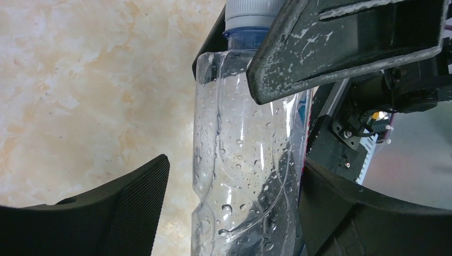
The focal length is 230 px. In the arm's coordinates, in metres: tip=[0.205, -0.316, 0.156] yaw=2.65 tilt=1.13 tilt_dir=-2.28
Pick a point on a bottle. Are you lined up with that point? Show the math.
Bottle: at (250, 135)
Going straight down, the gripper lands at: (229, 157)
Gap right in the image ≈ -0.017 m (as if seen from straight overhead; perspective puts the point's pixel right of the landing spot)
Gap up in the image ≈ 0.004 m
Image right, in the arm's axes = (cos(yaw), sin(yaw)) = (cos(2.65), sin(2.65)) = (-0.882, 0.472)
Image up, in the arm's axes = (-sin(yaw), cos(yaw)) = (-0.472, -0.882)
Move = gap right × image right + gap up × image up = -0.017 × (-0.882, 0.472) + 0.004 × (-0.472, -0.882) = (0.013, -0.012) m
Target = tip + move = (0.205, -0.316) + (0.013, -0.012) = (0.218, -0.328) m
Length of the move = √(0.013² + (-0.012)²) = 0.018 m
Lined up (within 0.02 m)? 0.018 < 0.02, so yes
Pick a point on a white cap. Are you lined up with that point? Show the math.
White cap: at (248, 13)
Going straight down, the gripper lands at: (229, 157)
Gap right in the image ≈ -0.023 m (as if seen from straight overhead; perspective puts the point's pixel right of the landing spot)
Gap up in the image ≈ 0.051 m
Image right, in the arm's axes = (cos(yaw), sin(yaw)) = (cos(2.65), sin(2.65)) = (-0.882, 0.472)
Image up, in the arm's axes = (-sin(yaw), cos(yaw)) = (-0.472, -0.882)
Move = gap right × image right + gap up × image up = -0.023 × (-0.882, 0.472) + 0.051 × (-0.472, -0.882) = (-0.004, -0.056) m
Target = tip + move = (0.205, -0.316) + (-0.004, -0.056) = (0.201, -0.372) m
Length of the move = √((-0.004)² + (-0.056)²) = 0.056 m
Lined up (within 0.02 m)? 0.056 ≥ 0.02, so no
